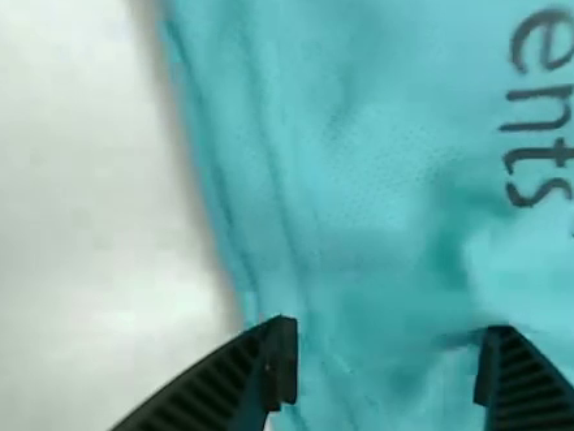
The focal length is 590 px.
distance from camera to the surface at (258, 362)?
4.5 in
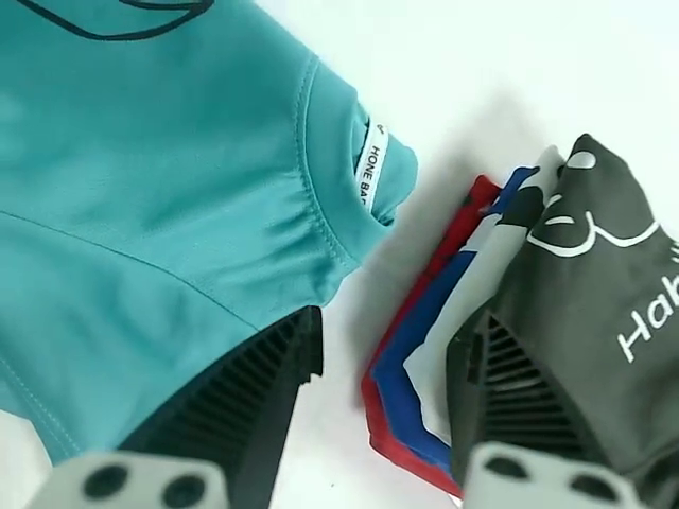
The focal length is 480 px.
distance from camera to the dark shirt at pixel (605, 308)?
7.8 in
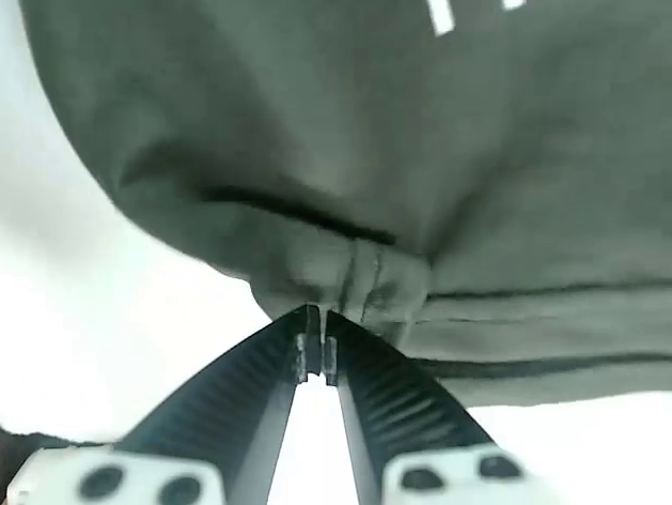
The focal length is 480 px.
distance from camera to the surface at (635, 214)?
4.9 in
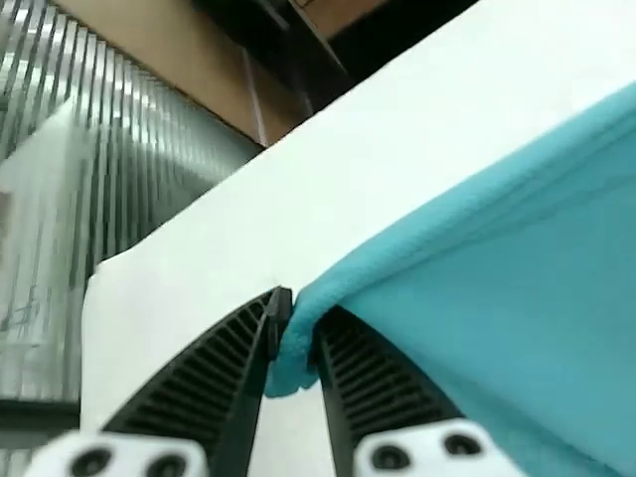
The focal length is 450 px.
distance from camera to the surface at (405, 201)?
16.3 in
